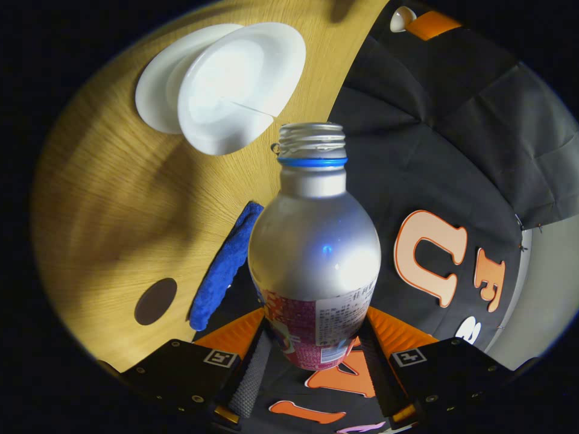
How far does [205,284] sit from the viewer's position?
32.2cm

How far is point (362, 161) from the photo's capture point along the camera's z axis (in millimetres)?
536

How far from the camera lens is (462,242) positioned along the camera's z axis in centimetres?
44.9

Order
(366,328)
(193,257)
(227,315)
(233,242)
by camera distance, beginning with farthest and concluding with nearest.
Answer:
(227,315)
(233,242)
(193,257)
(366,328)

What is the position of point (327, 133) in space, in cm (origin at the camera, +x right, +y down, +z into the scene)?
(1.3, -3.6, 6.6)

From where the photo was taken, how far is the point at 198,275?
0.313 metres

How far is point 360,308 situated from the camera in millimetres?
77

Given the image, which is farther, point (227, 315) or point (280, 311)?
point (227, 315)

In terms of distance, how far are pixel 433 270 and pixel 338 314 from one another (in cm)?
53.7

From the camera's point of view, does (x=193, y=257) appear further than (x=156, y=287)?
Yes

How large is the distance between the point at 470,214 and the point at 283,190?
0.763 m

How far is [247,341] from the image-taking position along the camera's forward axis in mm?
81

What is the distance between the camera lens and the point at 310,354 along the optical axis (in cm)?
8.9

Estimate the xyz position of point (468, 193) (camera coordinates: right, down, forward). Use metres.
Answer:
(0.655, -0.109, 0.481)

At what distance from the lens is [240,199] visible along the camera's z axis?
1.132 ft

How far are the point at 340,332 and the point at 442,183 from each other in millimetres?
665

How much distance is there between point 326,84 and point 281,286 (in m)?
0.472

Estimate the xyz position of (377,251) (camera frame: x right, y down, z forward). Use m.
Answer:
(0.037, 0.017, 0.074)

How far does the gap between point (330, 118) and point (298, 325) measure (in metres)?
0.660

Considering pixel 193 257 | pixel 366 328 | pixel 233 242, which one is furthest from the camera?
pixel 233 242

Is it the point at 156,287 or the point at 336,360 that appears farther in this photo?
the point at 156,287

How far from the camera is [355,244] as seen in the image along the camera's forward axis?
0.221ft

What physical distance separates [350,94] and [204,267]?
71.4cm
